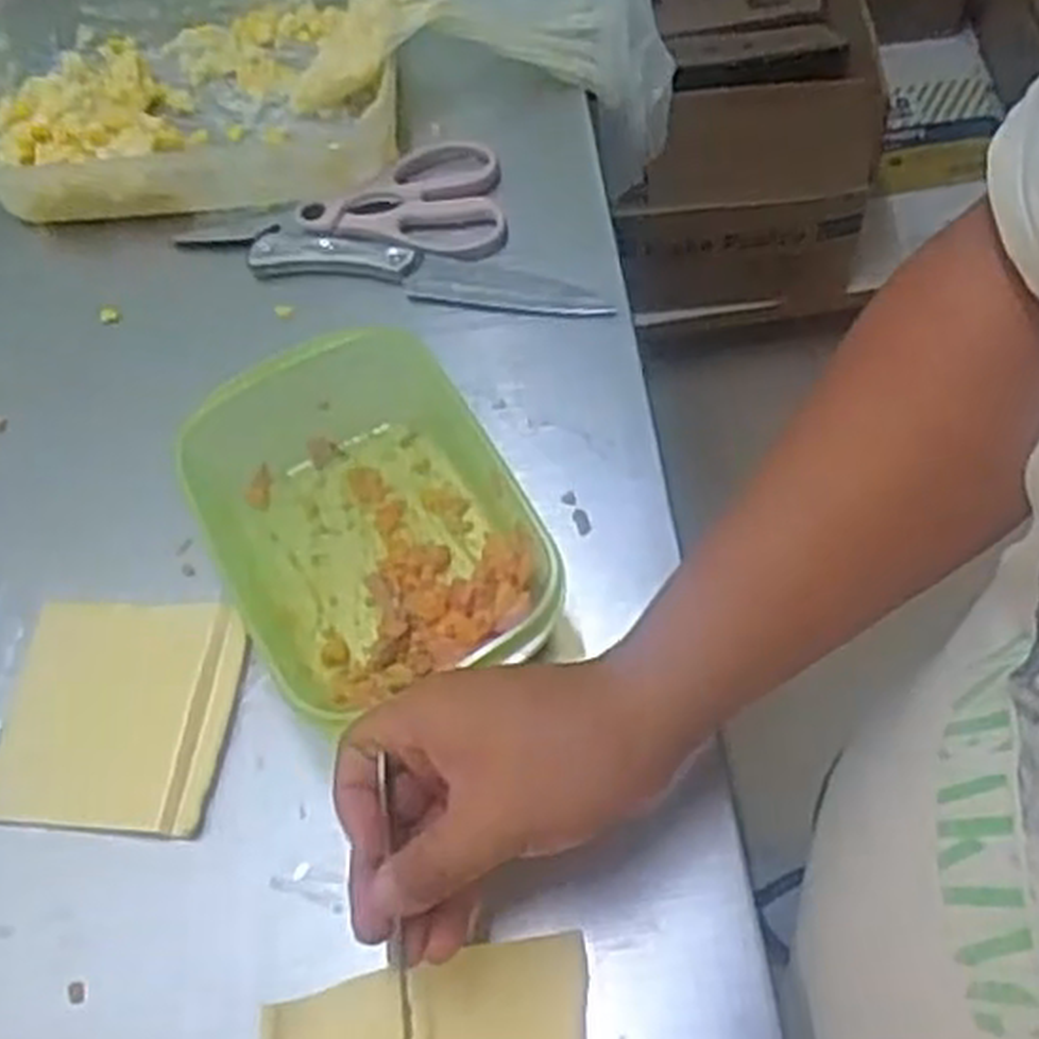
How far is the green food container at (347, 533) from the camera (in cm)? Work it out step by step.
Endpoints: (299, 347), (440, 671)
Real span ≈ 16.7 cm
Span in the image = √((440 - 299)² + (671 - 347)²) = 353 px
Focal length ≈ 1160 px
Distance from the camera = focal length × real span / span in the image = 1160 × 16.7 / 353 = 54.9 cm
